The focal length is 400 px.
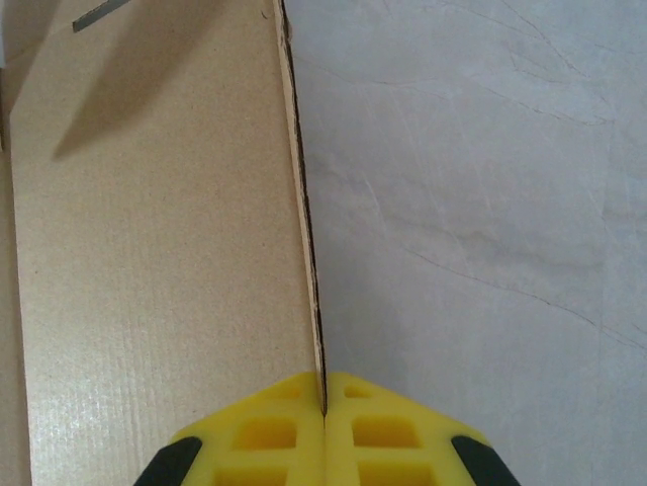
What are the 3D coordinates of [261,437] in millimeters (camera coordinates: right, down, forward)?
(-11, 36, 73)

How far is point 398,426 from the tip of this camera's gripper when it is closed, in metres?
0.026

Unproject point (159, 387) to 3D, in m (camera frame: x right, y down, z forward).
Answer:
(-0.062, 0.055, 0.153)

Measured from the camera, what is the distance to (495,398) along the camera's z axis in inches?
6.24

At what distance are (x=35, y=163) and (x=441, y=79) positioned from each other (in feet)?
0.583

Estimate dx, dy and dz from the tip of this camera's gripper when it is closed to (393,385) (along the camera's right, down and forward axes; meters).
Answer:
(0.029, 0.022, 0.068)

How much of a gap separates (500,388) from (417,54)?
0.142 metres

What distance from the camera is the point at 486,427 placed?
15.8 centimetres

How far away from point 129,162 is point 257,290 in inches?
3.00

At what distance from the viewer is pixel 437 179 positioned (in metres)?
0.164

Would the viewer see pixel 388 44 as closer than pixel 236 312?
No

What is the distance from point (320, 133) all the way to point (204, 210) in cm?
5.8

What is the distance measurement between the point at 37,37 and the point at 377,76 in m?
0.149

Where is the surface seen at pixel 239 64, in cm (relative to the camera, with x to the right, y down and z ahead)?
(-3.2, -7.1, 15.6)

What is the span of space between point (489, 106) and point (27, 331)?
0.719 feet

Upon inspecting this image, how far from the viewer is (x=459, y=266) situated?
0.162 m

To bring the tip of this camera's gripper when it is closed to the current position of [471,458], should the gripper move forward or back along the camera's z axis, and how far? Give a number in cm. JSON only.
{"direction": "back", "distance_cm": 3.5}

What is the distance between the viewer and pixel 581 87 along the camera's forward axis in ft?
0.538

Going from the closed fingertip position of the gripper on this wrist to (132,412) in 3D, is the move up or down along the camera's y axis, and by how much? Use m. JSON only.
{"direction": "down", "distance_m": 0.031}

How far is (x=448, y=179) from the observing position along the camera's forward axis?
16.4cm

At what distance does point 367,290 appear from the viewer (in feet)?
0.535

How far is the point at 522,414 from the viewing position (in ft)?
0.517

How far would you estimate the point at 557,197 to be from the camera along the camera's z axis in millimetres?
162
